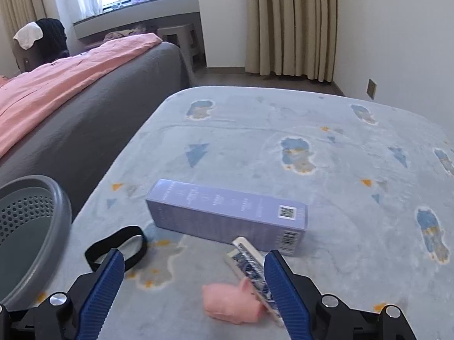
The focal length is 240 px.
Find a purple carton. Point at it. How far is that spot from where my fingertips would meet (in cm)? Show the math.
Where the fingertips would meet: pixel (197, 256), depth ≈ 12.9 cm
Purple carton: pixel (214, 214), depth ≈ 20.6 cm
Forward = object depth - fingertip depth = 20.6 - 12.9 = 7.7 cm
Right of the fingertips ≈ 1.6 cm
Down from the fingertips ≈ -1.7 cm
Straight-line distance = √(forward² + right² + down²) = √(7.7² + 1.6² + (-1.7)²) = 8.0 cm
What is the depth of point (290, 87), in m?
1.519
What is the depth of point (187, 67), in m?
1.056
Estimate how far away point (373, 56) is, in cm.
80.2
